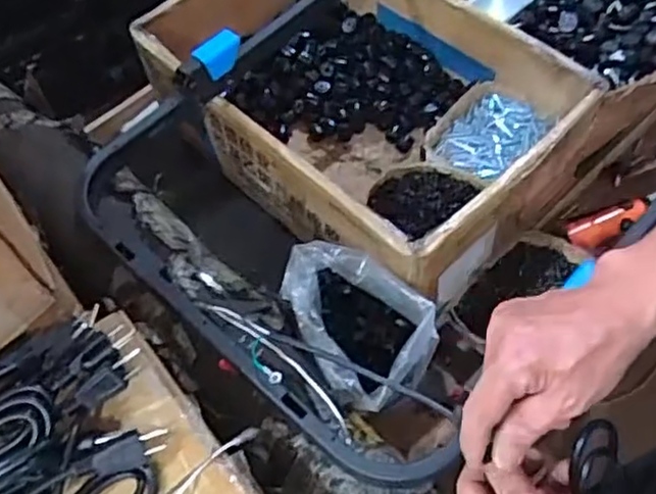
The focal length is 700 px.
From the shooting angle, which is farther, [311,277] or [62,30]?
[62,30]

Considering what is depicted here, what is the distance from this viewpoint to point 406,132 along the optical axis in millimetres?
1024

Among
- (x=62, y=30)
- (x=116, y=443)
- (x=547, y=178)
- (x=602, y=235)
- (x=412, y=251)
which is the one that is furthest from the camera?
(x=62, y=30)

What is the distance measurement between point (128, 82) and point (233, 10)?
954 millimetres

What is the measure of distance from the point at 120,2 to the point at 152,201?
1112 mm

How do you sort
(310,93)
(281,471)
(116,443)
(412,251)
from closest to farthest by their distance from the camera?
(116,443) < (281,471) < (412,251) < (310,93)

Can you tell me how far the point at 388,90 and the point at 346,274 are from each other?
0.39 meters

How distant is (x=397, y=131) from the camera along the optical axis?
102.8 centimetres

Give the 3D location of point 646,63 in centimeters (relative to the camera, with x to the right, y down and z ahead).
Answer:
(43.8, -25.2, 96.8)

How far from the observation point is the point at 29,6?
1742 millimetres

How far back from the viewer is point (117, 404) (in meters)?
0.56

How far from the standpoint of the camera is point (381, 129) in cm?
103.1

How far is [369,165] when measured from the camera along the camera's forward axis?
100.6 cm

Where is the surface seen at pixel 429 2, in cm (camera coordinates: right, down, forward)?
(14.0, -33.9, 97.6)

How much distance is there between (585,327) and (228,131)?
543 millimetres

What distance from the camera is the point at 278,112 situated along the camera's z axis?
1044 mm

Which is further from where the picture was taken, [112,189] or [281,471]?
[112,189]

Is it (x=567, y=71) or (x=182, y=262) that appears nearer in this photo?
(x=182, y=262)

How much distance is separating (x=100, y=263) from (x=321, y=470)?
0.31m

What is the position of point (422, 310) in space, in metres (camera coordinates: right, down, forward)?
(0.099, 0.067, 0.735)

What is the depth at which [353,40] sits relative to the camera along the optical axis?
1067 mm

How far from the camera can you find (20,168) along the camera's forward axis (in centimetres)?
82.5

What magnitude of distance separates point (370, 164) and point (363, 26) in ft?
0.79
